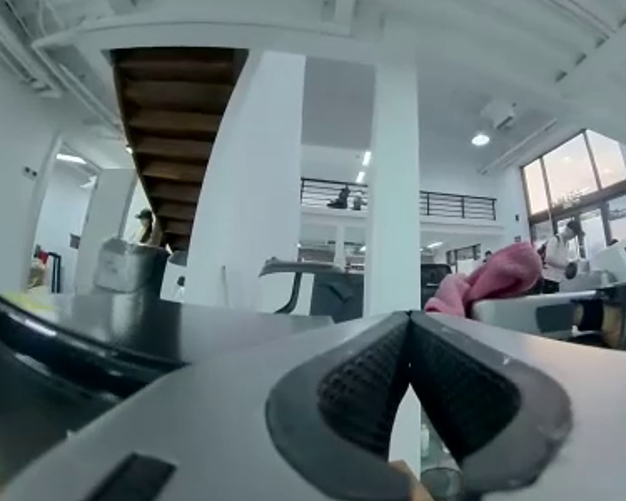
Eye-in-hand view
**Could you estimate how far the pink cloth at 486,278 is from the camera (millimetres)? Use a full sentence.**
The camera is separated from the pink cloth at 486,278 by 166 mm.

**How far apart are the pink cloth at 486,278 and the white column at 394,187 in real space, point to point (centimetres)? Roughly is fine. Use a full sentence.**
As the crow flies, the pink cloth at 486,278 to the white column at 394,187 is 101 cm.

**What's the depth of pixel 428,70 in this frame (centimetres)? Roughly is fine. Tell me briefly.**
The depth of pixel 428,70 is 132 cm.

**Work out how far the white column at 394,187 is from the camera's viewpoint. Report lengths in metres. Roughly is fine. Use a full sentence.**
The camera is separated from the white column at 394,187 by 1.09 m.

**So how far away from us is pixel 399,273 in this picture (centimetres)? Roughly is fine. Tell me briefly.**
Along the camera's viewing axis, pixel 399,273 is 106 cm out.

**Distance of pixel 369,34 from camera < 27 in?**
no

